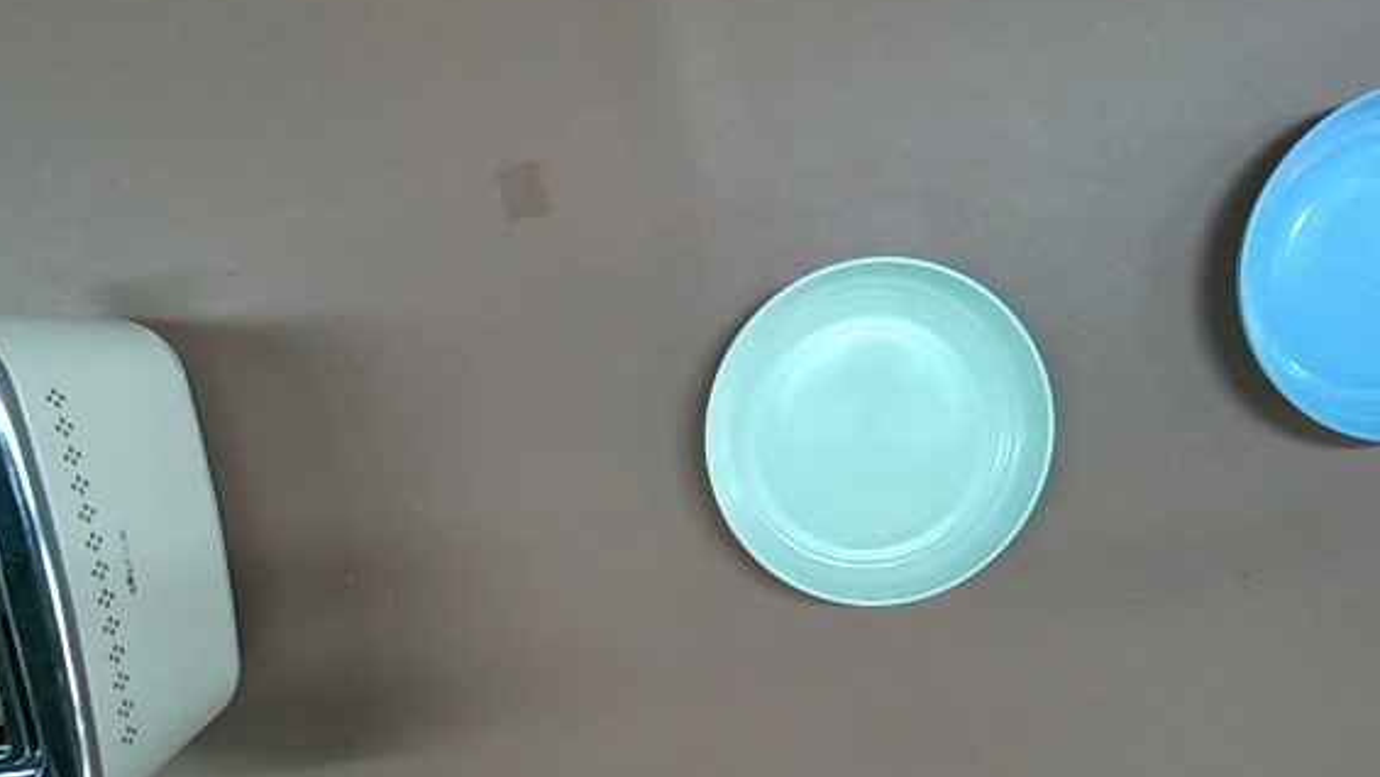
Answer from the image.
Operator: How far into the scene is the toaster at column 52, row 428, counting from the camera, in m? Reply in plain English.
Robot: From the lens, the toaster at column 52, row 428 is about 0.41m away.
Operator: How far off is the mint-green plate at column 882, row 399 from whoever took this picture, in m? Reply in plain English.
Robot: Looking through the camera, the mint-green plate at column 882, row 399 is about 0.55m away.
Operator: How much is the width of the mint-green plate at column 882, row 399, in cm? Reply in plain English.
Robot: From the image, the width of the mint-green plate at column 882, row 399 is estimated at 20cm.
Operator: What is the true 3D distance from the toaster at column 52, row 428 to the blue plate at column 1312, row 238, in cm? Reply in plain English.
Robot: The 3D distance between the toaster at column 52, row 428 and the blue plate at column 1312, row 238 comes to 66cm.
